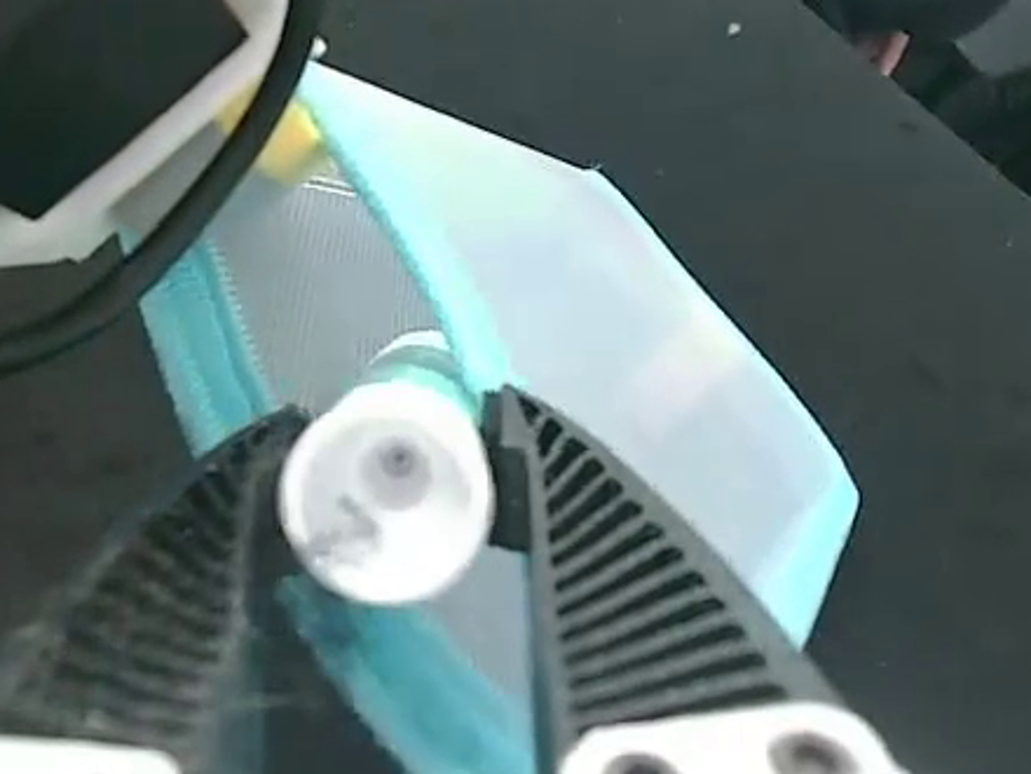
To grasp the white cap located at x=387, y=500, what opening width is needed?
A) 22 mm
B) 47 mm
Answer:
A
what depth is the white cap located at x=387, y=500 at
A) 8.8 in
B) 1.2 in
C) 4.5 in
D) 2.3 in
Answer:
C
